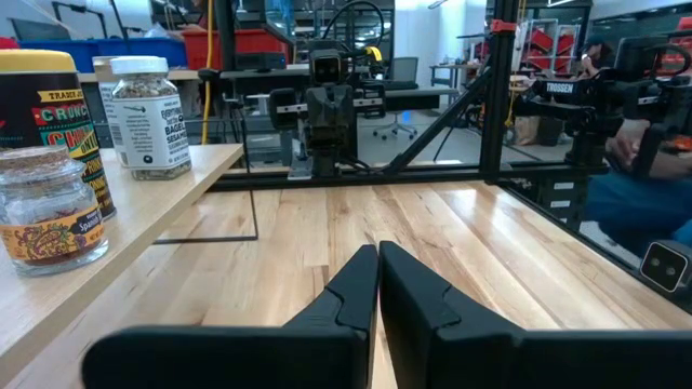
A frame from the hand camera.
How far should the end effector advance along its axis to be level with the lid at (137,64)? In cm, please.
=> 21.4
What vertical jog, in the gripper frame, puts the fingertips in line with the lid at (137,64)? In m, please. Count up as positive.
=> 0.062
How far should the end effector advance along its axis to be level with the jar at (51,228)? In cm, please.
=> 6.9
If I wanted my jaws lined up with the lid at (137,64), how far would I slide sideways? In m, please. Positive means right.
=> -0.188
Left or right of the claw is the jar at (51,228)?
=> left
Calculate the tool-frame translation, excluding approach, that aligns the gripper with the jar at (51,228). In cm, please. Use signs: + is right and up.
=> -16.7, -2.2
